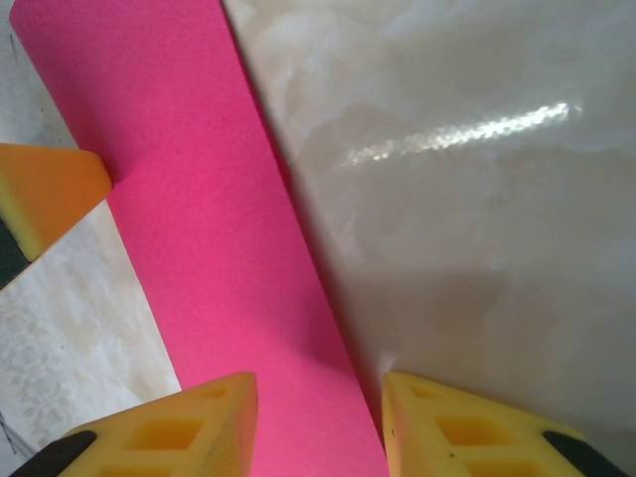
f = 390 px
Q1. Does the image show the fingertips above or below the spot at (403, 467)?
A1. Above

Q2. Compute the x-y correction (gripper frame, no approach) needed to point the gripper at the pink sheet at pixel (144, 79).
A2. Left 5.0 cm / up 6.6 cm

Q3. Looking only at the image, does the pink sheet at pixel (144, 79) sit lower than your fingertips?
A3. No

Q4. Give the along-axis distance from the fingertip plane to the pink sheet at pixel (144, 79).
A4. ~5.1 cm

